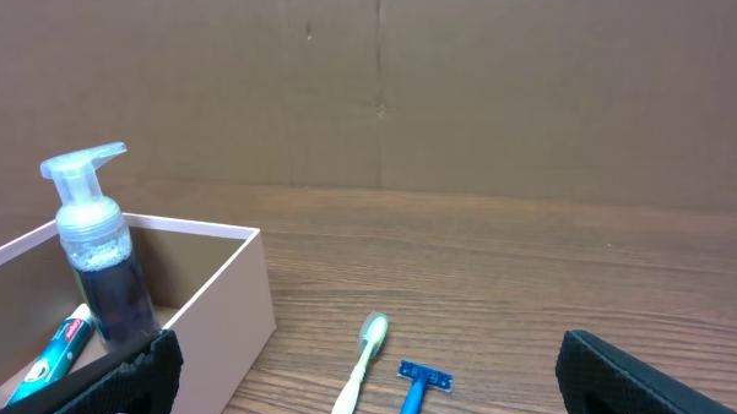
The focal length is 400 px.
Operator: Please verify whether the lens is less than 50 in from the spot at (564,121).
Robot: yep
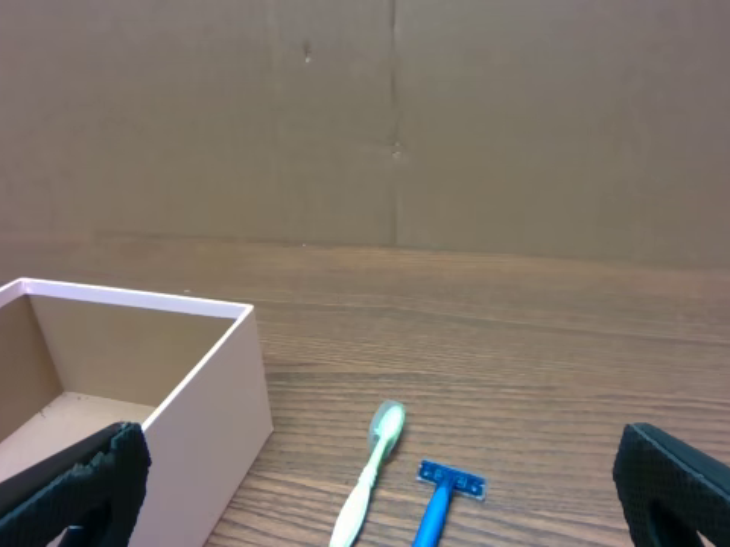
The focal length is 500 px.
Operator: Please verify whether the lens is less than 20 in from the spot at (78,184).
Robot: nope
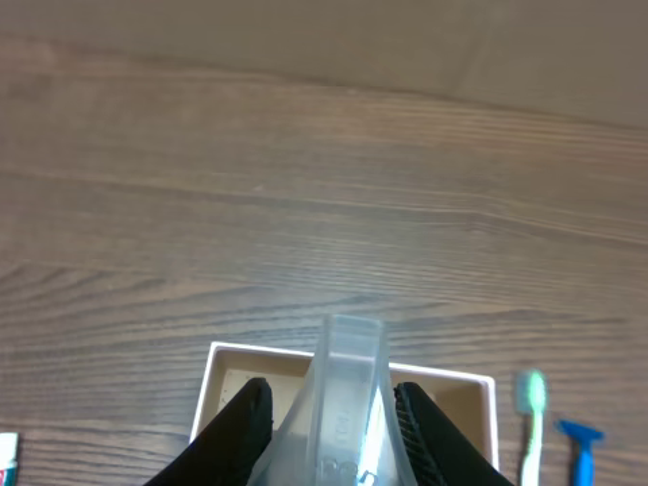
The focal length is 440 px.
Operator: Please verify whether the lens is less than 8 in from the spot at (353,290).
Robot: nope
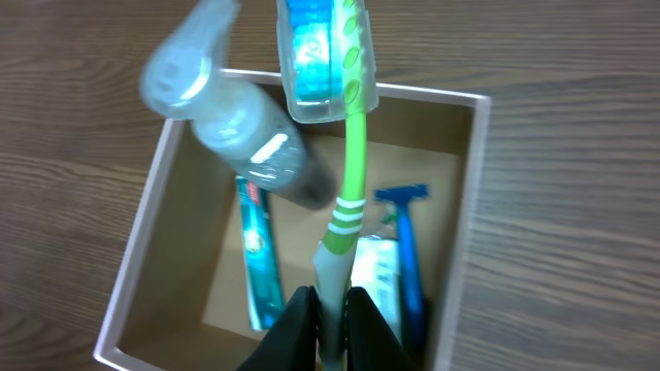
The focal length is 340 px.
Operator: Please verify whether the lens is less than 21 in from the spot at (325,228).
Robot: yep
